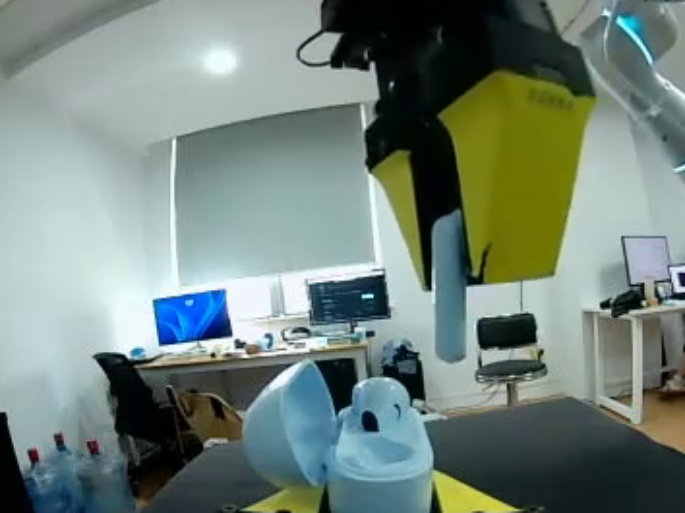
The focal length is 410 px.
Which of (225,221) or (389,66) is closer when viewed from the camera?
(389,66)

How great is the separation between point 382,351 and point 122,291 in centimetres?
193.2

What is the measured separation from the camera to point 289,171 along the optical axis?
118.19 inches

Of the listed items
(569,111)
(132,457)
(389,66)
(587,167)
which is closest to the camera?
(569,111)

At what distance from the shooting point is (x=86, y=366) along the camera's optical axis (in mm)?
2134

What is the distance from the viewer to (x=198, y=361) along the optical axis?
7.183 ft

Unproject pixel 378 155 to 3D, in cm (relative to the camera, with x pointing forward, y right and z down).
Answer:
(10.9, 0.9, -2.8)

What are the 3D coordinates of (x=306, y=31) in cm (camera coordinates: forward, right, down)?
(205.5, -22.3, -127.8)

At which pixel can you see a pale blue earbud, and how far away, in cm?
[451, 291], 8.2 cm

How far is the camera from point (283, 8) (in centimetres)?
181.8

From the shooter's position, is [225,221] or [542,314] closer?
[542,314]

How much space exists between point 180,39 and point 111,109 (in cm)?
86.7

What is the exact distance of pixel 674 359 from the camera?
2199 mm

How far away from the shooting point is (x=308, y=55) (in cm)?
230.8

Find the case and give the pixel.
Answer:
(380, 455)

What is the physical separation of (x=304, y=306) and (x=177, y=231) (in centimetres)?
120.7

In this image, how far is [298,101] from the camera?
289.7cm

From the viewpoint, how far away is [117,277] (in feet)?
8.68

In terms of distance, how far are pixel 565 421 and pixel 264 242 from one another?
2626 mm
